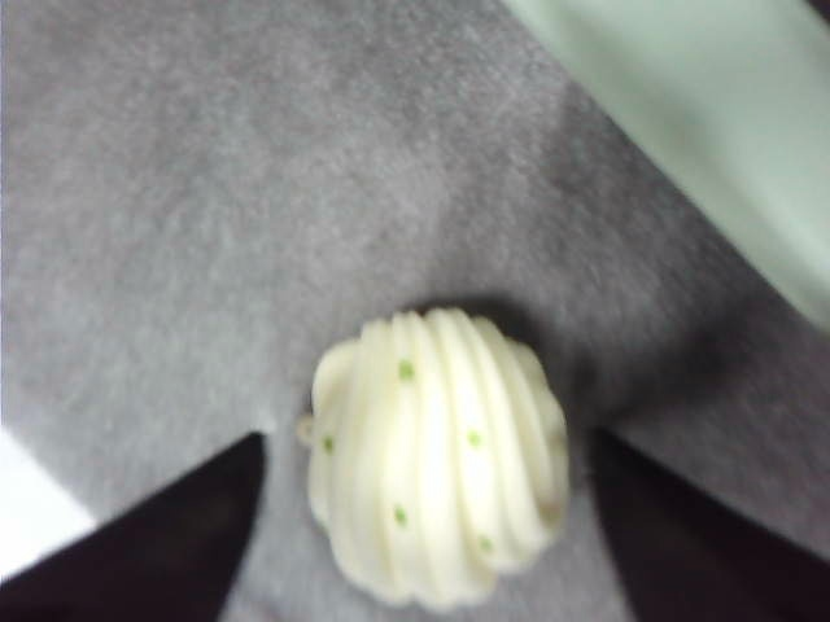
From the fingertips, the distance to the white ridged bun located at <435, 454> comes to 1.9 centimetres.
